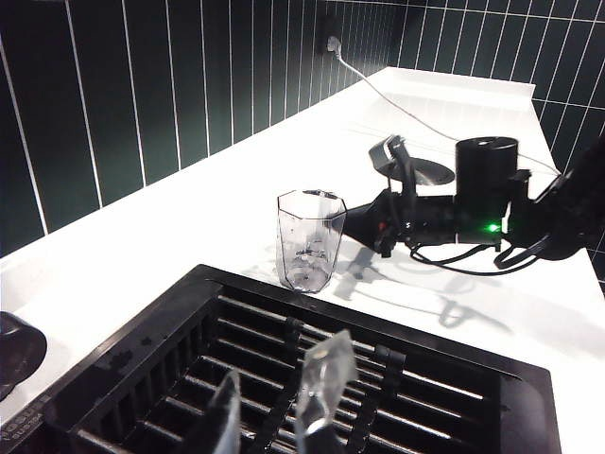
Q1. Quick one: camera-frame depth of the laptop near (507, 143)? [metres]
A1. I don't see the laptop anywhere in the frame.

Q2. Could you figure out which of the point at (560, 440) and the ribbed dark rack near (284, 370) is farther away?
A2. The ribbed dark rack near (284, 370)

